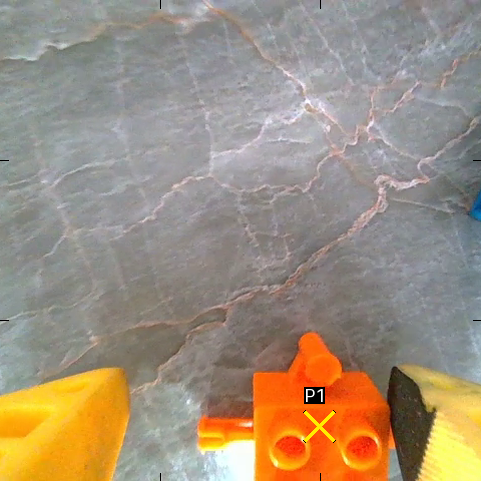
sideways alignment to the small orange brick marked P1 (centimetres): right by 1.5
